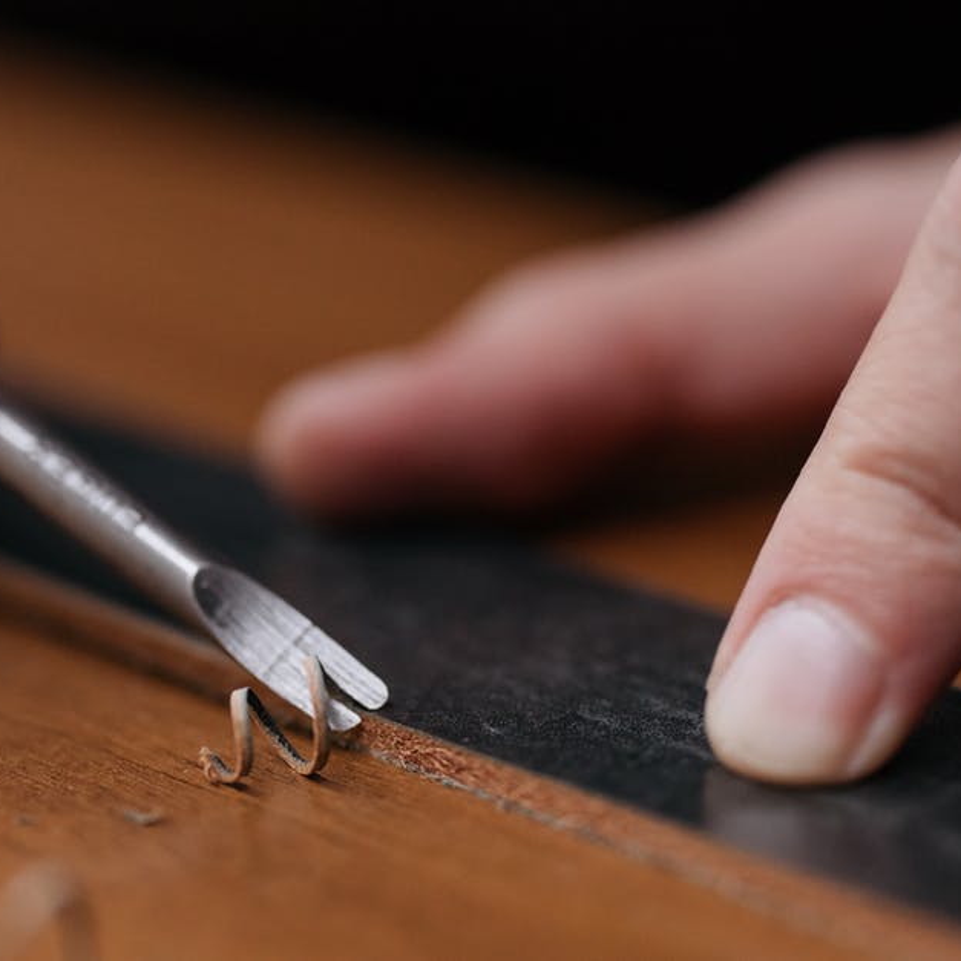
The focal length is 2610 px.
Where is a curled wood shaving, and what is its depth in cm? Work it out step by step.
Position in the image: (272, 731)
Edges: (203, 771), (327, 701)
Span in the image = sqrt((327 - 203)^2 + (771 - 701)^2) = 142 px
Physical span ≈ 1.1 cm
Distance from the camera = focal length * physical span / span in the image = 2610 * 1.1 / 142 = 20.2 cm
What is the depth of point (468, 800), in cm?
19.0
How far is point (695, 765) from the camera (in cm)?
18.9
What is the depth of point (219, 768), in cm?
19.4
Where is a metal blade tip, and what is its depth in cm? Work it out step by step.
Position in the image: (281, 642)
Edges: (195, 578), (373, 707)
Span in the image = sqrt((373 - 195)^2 + (707 - 578)^2) = 220 px
Physical span ≈ 1.7 cm
Distance from the camera = focal length * physical span / span in the image = 2610 * 1.7 / 220 = 20.2 cm
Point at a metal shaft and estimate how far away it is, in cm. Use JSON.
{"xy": [59, 485], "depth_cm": 21.8}
